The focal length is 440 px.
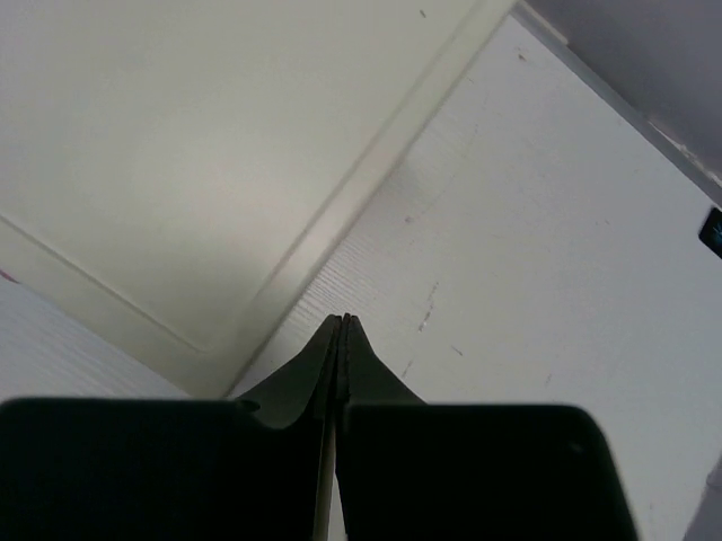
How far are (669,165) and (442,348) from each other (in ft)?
0.816

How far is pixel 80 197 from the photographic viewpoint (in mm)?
113

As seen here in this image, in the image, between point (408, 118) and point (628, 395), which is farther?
point (628, 395)

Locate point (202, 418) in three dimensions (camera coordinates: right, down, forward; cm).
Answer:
(-1.2, 1.1, 3.3)

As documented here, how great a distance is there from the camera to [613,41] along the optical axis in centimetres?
34.0

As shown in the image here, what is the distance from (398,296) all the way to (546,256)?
4.68 inches

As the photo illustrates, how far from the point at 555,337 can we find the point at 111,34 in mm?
314

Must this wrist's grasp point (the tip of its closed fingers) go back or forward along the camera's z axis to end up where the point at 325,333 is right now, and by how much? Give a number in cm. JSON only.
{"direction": "back", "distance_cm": 2.4}

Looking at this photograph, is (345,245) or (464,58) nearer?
(464,58)

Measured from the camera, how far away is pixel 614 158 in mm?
345

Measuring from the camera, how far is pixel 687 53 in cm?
31.7

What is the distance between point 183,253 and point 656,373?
36.9 centimetres

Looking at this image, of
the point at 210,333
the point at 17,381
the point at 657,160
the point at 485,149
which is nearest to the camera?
the point at 210,333

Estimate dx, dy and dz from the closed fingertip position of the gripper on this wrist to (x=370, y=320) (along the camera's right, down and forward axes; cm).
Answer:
(1.2, 1.2, 14.1)

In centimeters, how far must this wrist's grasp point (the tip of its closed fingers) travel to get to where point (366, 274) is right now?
14.4

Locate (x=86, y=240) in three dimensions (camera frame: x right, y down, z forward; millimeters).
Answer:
(-70, -9, 112)

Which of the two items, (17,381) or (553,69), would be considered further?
(553,69)

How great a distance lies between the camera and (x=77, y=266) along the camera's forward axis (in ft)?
0.365

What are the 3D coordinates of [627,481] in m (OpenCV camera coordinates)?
(0.203, 0.156, 0.332)

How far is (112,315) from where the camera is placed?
11.2cm

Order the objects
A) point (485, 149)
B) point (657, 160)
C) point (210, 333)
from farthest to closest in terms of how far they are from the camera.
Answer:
point (657, 160) → point (485, 149) → point (210, 333)

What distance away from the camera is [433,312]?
0.301 m

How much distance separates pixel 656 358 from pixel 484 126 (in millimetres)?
226

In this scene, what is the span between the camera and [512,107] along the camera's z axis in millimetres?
325

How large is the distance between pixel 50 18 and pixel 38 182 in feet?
0.144

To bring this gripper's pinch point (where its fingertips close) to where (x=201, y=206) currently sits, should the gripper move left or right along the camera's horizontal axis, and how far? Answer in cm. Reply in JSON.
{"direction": "left", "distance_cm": 3.7}

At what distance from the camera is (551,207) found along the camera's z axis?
12.92 inches
